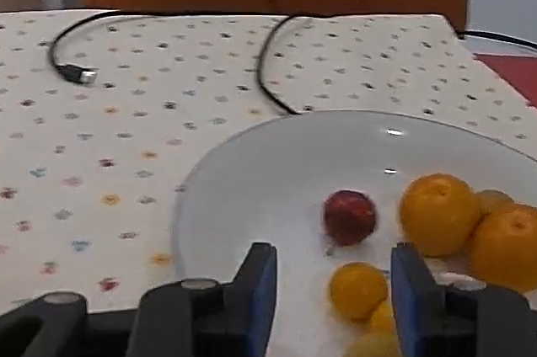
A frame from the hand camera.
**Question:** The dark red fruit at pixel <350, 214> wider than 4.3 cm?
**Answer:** No

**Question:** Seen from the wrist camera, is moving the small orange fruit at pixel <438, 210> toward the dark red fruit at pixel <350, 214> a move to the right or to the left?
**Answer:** Left

